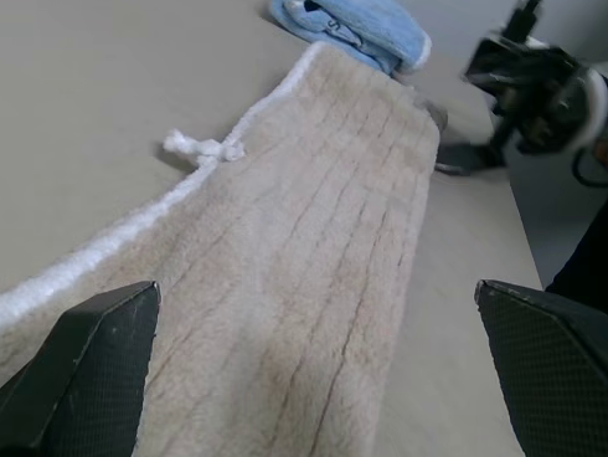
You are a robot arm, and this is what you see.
Let me check the distance from point column 361, row 171 to point column 118, row 173. Measure in mm. 131
So how much further back is point column 361, row 171 than point column 266, row 280, then (mm)? 102
Range to point column 103, row 271 (mm)? 147
camera to point column 290, row 424 longer than camera to point column 488, row 205? Answer yes or no. no
What distance is point column 118, row 173 from the camera at (mm)? 202
What's the range from the camera to point column 587, row 139 (mm)? 344
